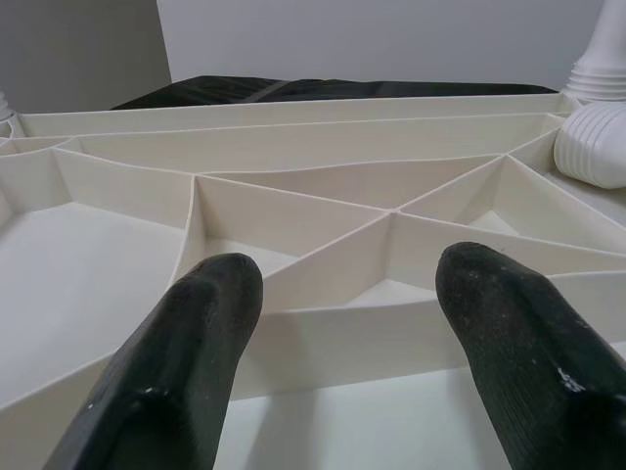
If I'm looking through this camera, how far away is pixel (x=593, y=261)? -> Its depth is about 13.5 cm.
If I'm looking through this camera, how far away is pixel (x=499, y=212)? -> Its depth is about 21.1 cm.
If I'm looking through this camera, how far away is pixel (x=508, y=399)? -> Its depth is about 6.9 cm.
If I'm looking through this camera, how far away is pixel (x=365, y=456)? -> Its depth is about 10.5 cm.
If I'm looking through this camera, how far away is pixel (x=316, y=256)? -> Its depth is about 13.8 cm.
If I'm looking through this camera, how far away is pixel (x=468, y=190)? -> Its depth is about 19.5 cm.
Give me the depth of pixel (x=500, y=168). -> Close to 20.4 cm.
Give me the direct distance from pixel (x=508, y=399) to pixel (x=468, y=190). -> Somewhere around 14.2 cm.
